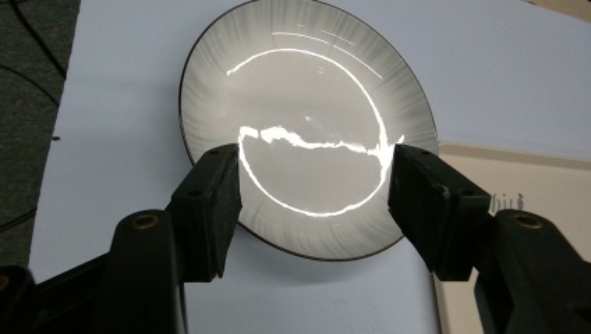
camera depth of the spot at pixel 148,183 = 169 millimetres.
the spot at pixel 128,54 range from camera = 185 millimetres.
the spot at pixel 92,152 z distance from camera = 164 millimetres.
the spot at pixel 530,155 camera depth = 290 millimetres.
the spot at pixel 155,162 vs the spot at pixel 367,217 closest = The spot at pixel 155,162.
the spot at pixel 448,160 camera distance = 260 millimetres.
